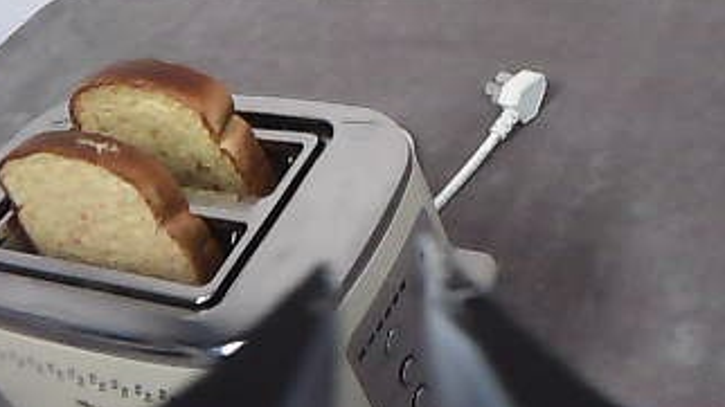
Input: Can you tell me how I should move the hand, sideways, vertically and forward or back, to get to the toaster? Roughly is fine.
Output: left 13 cm, down 19 cm and forward 25 cm
Input: From the wrist camera, does the bread near (95, 201) show up left or right of the gripper?
Output: left
Input: How far in the gripper's pointing direction does the bread near (95, 201) lie beyond the fingertips? Roughly is fine.
Output: 30 cm
